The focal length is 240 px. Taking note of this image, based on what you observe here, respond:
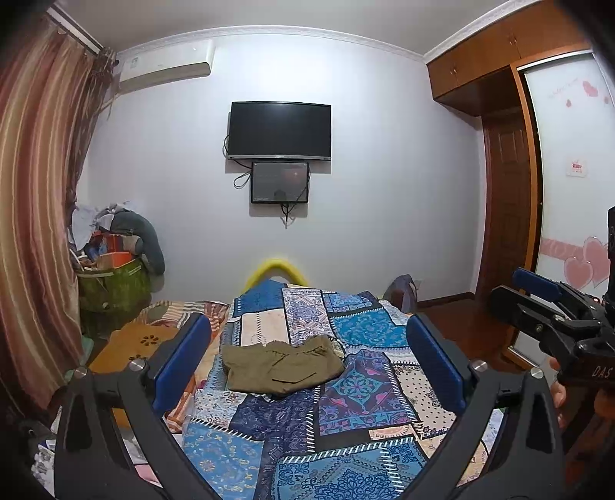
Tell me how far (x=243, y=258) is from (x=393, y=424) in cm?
148.5

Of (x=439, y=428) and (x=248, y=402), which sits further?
(x=248, y=402)

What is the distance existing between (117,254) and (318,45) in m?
2.183

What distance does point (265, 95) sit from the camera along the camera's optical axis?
146.4 cm

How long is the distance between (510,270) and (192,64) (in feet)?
10.441

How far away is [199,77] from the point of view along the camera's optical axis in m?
1.336

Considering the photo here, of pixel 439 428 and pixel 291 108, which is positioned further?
pixel 291 108

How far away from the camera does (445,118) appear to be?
5.757 ft

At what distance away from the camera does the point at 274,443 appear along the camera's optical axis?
340mm

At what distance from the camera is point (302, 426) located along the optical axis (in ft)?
1.127

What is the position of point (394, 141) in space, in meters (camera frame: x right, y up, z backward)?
(0.701, 0.866, -1.703)

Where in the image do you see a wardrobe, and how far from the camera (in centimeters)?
[507, 230], 163.2 centimeters

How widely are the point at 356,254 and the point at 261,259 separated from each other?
71.6 cm

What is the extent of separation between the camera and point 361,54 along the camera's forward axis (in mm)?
1512

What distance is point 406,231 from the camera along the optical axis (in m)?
1.856

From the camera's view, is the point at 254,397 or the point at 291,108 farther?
the point at 291,108

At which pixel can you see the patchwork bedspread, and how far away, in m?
(345,415), 0.364 m

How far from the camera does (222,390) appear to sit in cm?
45.6

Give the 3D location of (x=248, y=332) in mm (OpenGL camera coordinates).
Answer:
(-208, -291, -760)
